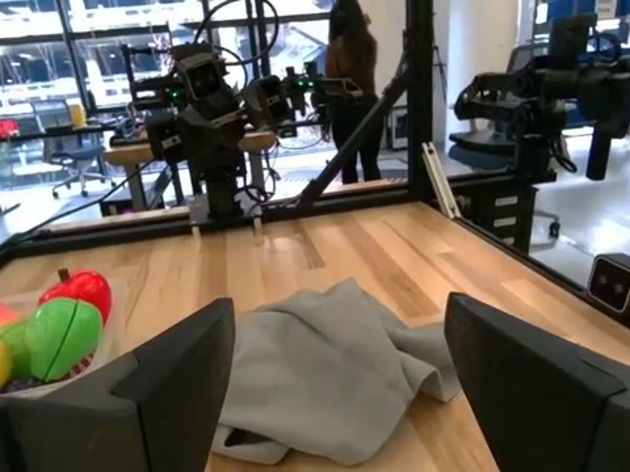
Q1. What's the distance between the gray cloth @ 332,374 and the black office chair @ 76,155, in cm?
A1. About 420.4 cm.

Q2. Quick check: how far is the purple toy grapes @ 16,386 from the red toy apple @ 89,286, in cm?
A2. About 8.7 cm.

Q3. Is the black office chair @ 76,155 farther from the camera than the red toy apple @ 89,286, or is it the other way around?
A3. The black office chair.

